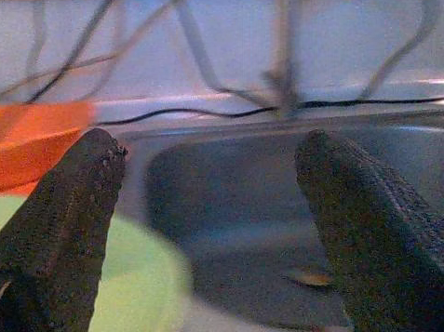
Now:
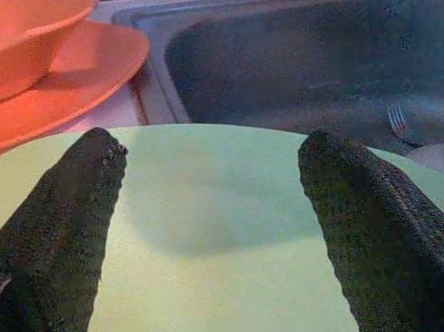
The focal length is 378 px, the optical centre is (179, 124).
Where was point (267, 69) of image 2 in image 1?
[247, 186]
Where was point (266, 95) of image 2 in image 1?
[248, 209]
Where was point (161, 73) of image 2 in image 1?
[140, 176]
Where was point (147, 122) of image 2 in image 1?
hidden
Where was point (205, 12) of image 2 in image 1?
[191, 136]
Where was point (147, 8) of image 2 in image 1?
[146, 132]
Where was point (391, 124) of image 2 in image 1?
hidden
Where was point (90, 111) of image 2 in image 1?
hidden
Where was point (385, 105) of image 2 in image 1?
hidden
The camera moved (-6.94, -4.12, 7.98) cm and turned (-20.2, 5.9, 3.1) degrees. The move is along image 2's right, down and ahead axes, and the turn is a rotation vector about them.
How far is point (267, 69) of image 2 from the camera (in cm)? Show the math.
Same point in image 1: (247, 186)
Lens distortion: small
With the camera's turn undone = (247, 186) rotated by (20.2, -5.9, -3.1) degrees = (207, 49)
Shift in x = 207 - 267 = -60 px
Pixels from centre = 207 - 179 = 28 px
Depth = (focal length × move right - pixels from centre × move ahead) / shift = (378 × (-6.94) - 28 × 7.98) / (-60) = (-2623.32 - 223.44) / (-60) = -2846.76 / (-60) = 47.4 cm
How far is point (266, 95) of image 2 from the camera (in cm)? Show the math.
Same point in image 1: (248, 209)
Lens distortion: small
With the camera's turn undone = (248, 209) rotated by (20.2, -5.9, -3.1) degrees = (208, 71)
Shift in x = 208 - 266 = -58 px
Pixels from centre = 208 - 179 = 29 px
Depth = (focal length × move right - pixels from centre × move ahead) / shift = (378 × (-6.94) - 29 × 7.98) / (-58) = (-2623.32 - 231.42) / (-58) = -2854.74 / (-58) = 49.2 cm
